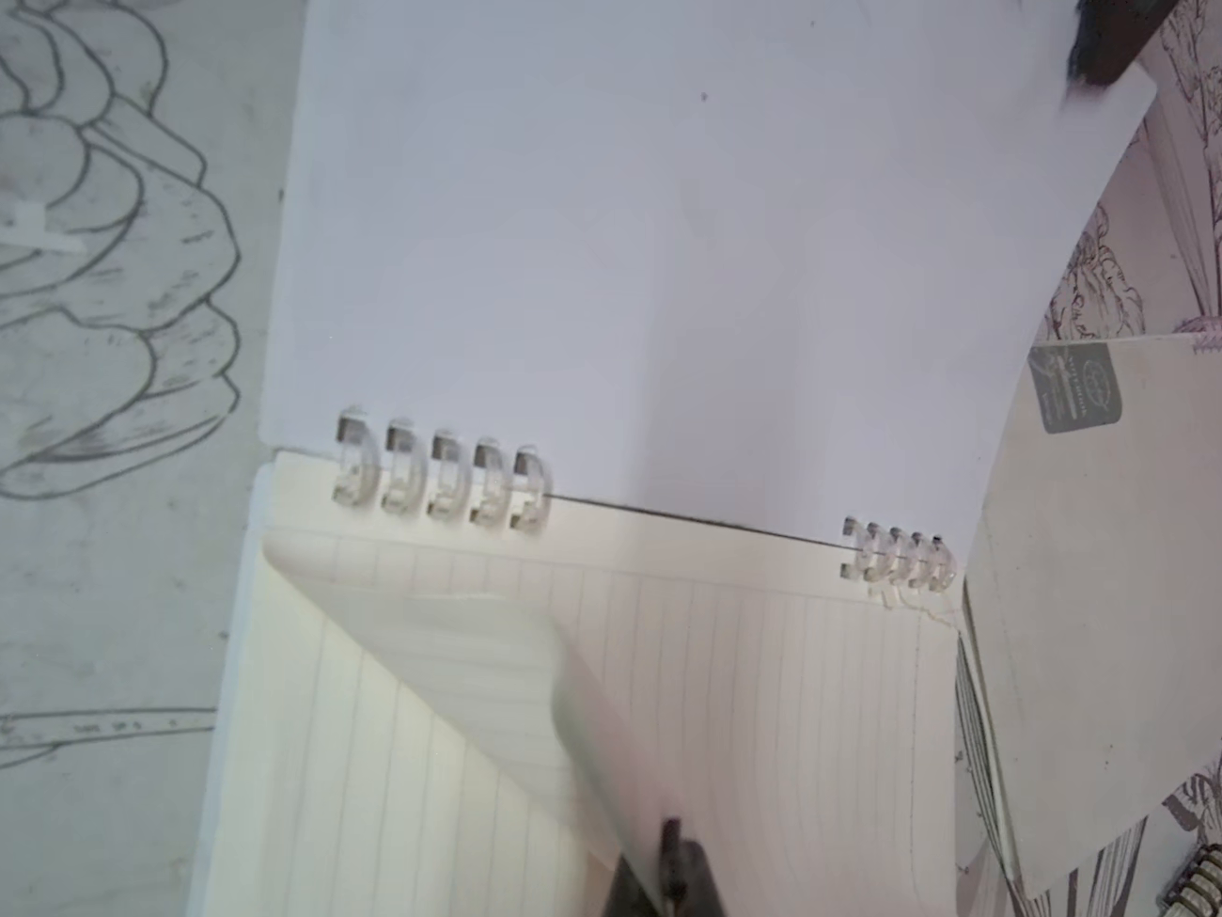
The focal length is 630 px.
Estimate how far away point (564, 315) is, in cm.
15.4
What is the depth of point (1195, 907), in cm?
27.3
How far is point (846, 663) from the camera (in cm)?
19.7
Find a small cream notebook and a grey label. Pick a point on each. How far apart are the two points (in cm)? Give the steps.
Small cream notebook: pixel (741, 690), depth ≈ 17.7 cm
Grey label: pixel (1073, 370), depth ≈ 27.1 cm
Offset across the image ≈ 18.7 cm
Depth offset = 27.1 − 17.7 = 9.4 cm
Straight-line distance = √(offset across the image² + depth offset²) = √(18.7² + 9.4²) = 20.9 cm
